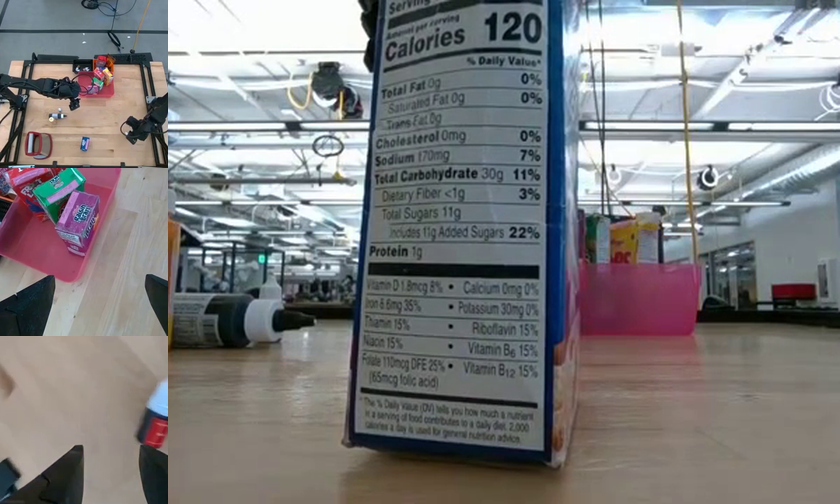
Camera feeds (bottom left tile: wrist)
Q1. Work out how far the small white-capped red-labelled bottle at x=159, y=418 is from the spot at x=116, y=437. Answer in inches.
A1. approx. 1.8 inches

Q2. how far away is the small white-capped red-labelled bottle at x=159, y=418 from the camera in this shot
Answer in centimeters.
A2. approx. 14.1 centimeters

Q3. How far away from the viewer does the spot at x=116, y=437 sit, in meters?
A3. approx. 0.178 meters

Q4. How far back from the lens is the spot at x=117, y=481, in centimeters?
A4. approx. 19.1 centimeters

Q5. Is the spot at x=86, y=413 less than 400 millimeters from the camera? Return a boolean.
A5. true

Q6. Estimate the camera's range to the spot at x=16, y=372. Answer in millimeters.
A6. approx. 208 millimeters

